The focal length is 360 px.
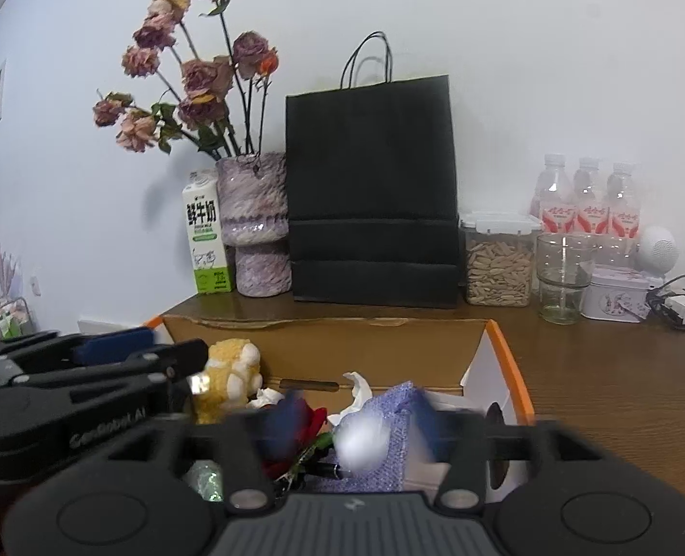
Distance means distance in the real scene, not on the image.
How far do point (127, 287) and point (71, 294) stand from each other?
0.392 m

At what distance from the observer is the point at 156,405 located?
11.4 cm

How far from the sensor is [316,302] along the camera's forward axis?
56.5 cm

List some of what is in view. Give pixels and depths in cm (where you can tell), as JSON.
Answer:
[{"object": "tin", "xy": [614, 293], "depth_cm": 39.3}, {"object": "yellow plush toy", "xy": [232, 371], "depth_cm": 26.9}, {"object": "seed jar", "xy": [497, 260], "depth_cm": 46.5}, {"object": "purple cloth", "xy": [398, 404], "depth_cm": 19.4}, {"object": "glass", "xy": [560, 278]}]

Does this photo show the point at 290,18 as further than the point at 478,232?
Yes

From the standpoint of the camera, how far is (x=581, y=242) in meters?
0.435

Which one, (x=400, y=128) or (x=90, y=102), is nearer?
(x=400, y=128)

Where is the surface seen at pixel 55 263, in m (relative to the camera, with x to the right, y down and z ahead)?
(-1.072, -0.084, 1.023)

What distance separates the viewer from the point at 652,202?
435 mm

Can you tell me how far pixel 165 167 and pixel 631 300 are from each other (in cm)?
93.2

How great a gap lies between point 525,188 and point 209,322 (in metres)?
0.505

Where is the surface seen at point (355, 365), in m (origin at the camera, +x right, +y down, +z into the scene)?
(0.011, 0.078, 0.315)

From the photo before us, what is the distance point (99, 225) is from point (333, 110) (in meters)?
0.801

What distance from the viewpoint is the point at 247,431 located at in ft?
0.264

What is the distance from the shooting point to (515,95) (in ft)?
1.563

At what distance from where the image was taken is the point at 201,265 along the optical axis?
0.644m

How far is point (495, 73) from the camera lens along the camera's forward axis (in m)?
0.476

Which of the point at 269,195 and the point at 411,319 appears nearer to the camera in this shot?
the point at 411,319
